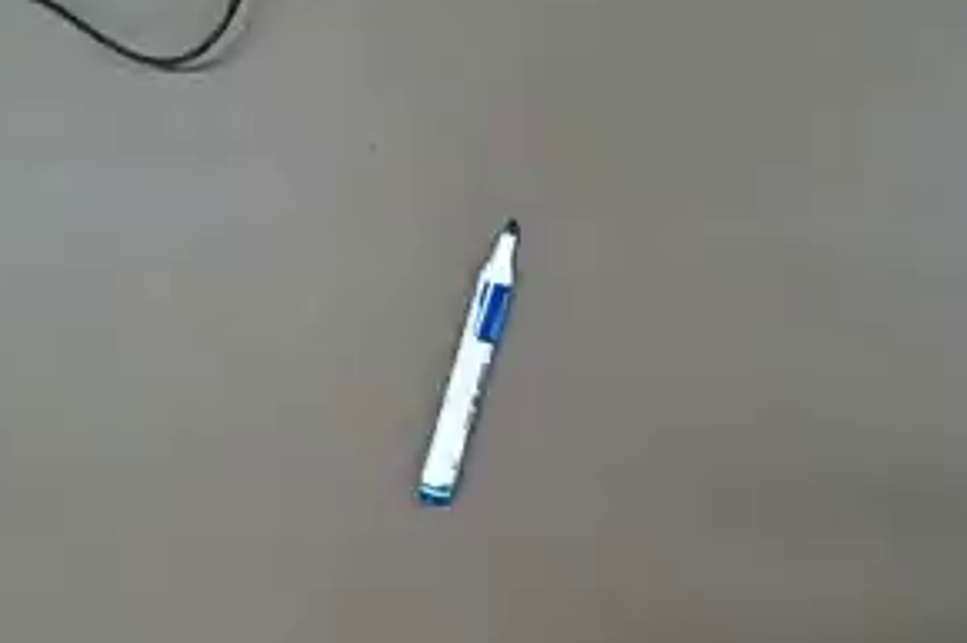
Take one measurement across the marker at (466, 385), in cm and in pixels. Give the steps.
Actual size: about 13.7 cm
Opposite edges: (432, 503), (514, 221)
Size in pixels = sqrt((514 - 432)^2 + (503 - 221)^2) = 294 px
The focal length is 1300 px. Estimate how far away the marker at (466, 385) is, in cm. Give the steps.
Depth = focal length * actual size / size in pixels = 1300 * 13.7 / 294 = 60.6 cm
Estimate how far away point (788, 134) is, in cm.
59.6
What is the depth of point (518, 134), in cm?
60.1
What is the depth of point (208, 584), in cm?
62.8
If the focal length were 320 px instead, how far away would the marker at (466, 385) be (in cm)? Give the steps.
Depth = focal length * actual size / size in pixels = 320 * 13.7 / 294 = 14.9 cm
